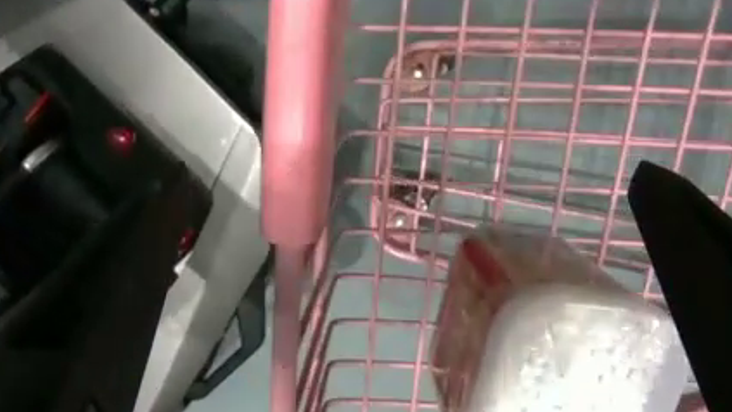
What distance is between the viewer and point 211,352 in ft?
2.496

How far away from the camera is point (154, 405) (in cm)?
69.7

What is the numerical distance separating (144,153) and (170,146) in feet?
0.103

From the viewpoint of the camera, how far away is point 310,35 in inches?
6.04

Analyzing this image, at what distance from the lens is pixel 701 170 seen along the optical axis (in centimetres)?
76.4

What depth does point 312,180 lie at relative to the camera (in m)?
0.165

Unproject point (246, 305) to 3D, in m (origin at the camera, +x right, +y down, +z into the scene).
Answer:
(-0.164, 0.138, 0.772)

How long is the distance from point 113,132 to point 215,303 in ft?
0.806

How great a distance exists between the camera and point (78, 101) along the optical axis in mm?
641

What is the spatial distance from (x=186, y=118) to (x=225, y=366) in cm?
36.1

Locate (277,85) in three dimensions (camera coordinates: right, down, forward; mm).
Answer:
(-25, -33, 157)

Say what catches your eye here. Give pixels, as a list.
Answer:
- red label [499, 258]

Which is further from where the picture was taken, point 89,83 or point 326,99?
point 89,83

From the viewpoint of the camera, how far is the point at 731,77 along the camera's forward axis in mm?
746

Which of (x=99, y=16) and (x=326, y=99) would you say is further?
(x=99, y=16)

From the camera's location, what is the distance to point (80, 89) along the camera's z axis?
2.102 ft

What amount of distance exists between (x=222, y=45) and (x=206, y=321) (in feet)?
1.277
